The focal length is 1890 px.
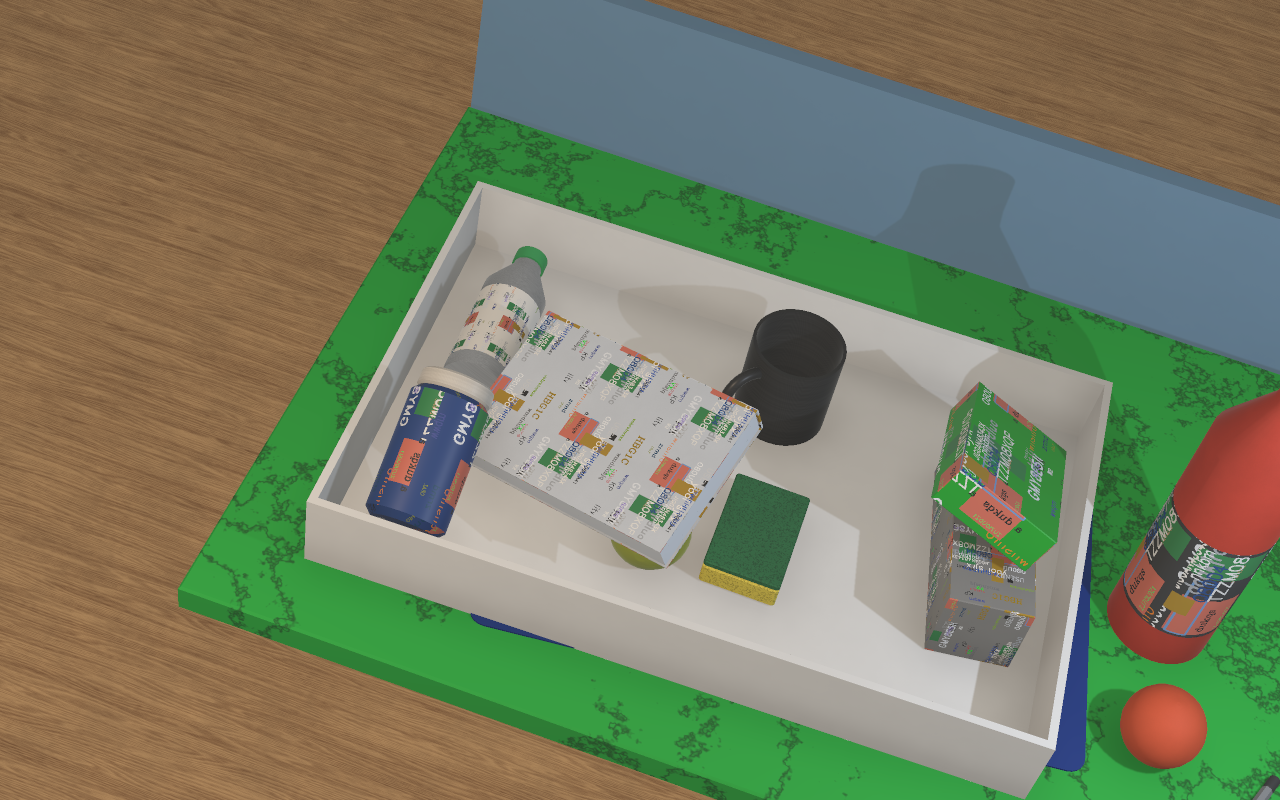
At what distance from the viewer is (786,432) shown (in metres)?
1.66

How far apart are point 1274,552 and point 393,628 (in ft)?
2.58

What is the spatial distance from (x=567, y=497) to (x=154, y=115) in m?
1.65

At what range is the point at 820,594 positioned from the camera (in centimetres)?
157.0

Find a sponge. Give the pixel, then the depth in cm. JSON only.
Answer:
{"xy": [754, 539], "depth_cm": 156.1}

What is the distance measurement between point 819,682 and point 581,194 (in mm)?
612

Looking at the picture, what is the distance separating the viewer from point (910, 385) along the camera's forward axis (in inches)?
68.64

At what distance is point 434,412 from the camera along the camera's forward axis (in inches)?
58.54

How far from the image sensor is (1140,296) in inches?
73.84

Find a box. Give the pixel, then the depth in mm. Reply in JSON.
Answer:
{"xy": [1001, 477], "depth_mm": 1507}

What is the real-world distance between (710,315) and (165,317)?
114.8 centimetres

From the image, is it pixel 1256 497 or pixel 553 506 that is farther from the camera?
pixel 553 506

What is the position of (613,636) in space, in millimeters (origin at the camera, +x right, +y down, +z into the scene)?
(-21, 184, 1474)

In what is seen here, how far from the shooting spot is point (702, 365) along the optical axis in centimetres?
171.9

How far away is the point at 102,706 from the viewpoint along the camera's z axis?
2232 mm

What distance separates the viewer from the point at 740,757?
4.788 ft

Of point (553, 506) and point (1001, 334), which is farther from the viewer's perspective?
point (1001, 334)

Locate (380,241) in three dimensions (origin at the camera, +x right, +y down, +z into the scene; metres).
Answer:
(-0.385, -0.235, 2.804)

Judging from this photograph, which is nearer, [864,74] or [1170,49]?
[864,74]
